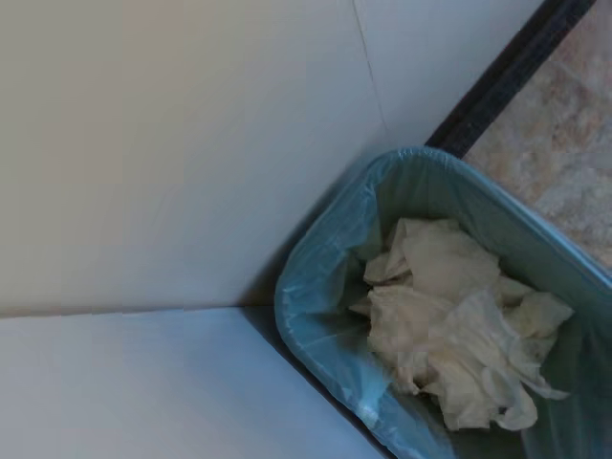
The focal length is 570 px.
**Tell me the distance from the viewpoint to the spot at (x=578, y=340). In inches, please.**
22.2 inches

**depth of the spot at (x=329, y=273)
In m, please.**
0.544 meters

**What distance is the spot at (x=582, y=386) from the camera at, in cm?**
56.1 centimeters

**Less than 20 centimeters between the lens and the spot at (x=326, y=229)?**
no

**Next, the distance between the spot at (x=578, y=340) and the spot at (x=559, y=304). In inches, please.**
1.6 inches

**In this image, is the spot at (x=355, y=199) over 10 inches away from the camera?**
yes

